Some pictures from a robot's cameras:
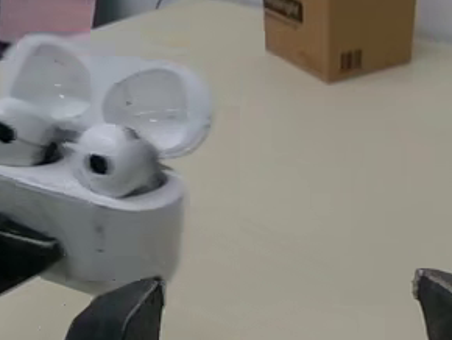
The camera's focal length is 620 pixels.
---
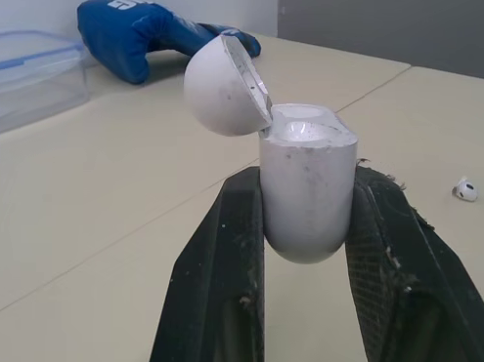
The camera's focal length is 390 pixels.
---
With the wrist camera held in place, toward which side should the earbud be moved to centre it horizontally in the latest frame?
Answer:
left
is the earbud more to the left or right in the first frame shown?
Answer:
left
